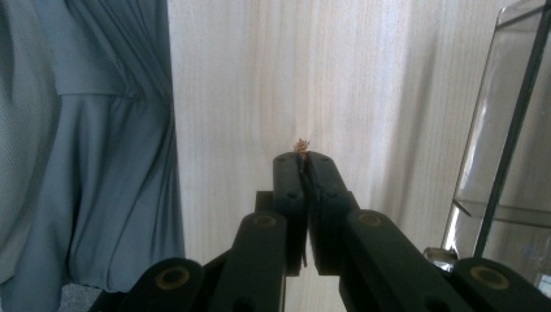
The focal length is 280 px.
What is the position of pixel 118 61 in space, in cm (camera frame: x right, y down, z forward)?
(-11.1, -6.7, 20.0)

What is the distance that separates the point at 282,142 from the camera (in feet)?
0.519

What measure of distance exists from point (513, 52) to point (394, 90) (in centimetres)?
5.9

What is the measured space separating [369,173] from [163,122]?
0.165 m

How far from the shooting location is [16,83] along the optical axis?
6.69 inches

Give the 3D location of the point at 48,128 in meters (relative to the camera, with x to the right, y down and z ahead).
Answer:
(-0.151, -0.018, 0.187)

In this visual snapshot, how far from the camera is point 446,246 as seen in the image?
0.534ft

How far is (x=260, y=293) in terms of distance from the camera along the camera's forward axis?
5.0 centimetres

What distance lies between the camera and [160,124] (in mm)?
228

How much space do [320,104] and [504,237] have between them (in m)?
0.129

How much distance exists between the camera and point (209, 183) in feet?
0.550

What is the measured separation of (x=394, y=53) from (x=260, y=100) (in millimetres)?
73

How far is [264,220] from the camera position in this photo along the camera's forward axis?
72 millimetres

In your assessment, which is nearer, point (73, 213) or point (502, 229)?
point (502, 229)

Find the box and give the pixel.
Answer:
(512, 129)

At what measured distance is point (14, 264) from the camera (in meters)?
0.214

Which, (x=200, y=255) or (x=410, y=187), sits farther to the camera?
(x=200, y=255)

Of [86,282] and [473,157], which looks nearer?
[473,157]
